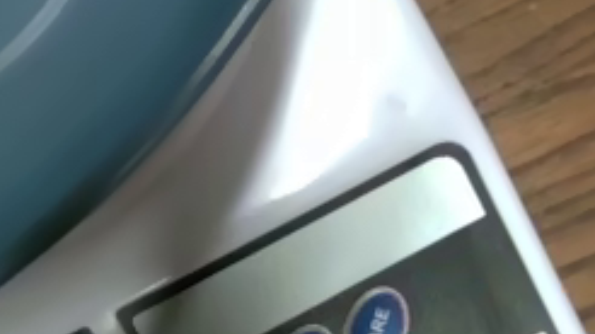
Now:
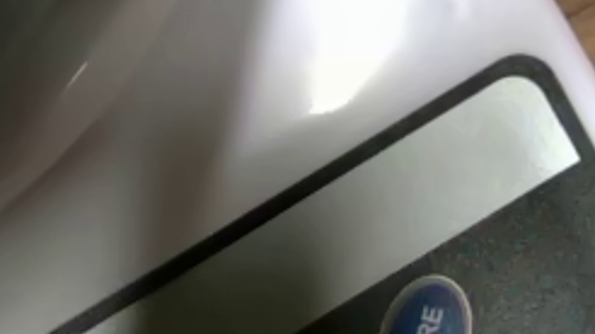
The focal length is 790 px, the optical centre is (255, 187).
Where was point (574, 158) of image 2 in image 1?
[481, 213]
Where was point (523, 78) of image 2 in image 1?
[450, 158]
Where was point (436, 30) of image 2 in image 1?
[393, 122]
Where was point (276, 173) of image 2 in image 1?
[277, 213]
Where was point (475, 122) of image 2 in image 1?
[415, 186]
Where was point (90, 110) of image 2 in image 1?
[159, 160]
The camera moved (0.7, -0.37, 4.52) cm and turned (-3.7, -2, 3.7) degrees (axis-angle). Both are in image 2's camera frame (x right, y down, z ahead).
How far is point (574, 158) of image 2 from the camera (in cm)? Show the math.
Same point in image 1: (481, 213)
Lens distortion: small
Without the rotation = (481, 213) rotated by (3.7, 2, -3.7) degrees = (511, 146)
Disparity in x = 511 - 574 = -63 px
Pixels from centre = 511 - 255 = 256 px
Depth = (focal length * move right - pixels from centre * move ahead) / disparity = (790 * 0.7 - 256 * 4.52) / (-63) = (553 - 1157.12) / (-63) = -604.12 / (-63) = 9.6 cm
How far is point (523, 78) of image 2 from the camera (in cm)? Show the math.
Same point in image 1: (450, 158)
Lens distortion: small
Without the rotation = (450, 158) rotated by (3.7, 2, -3.7) degrees = (477, 93)
Disparity in x = 477 - 523 = -46 px
Pixels from centre = 477 - 255 = 222 px
Depth = (focal length * move right - pixels from centre * move ahead) / disparity = (790 * 0.7 - 222 * 4.52) / (-46) = (553 - 1003.44) / (-46) = -450.44 / (-46) = 9.8 cm
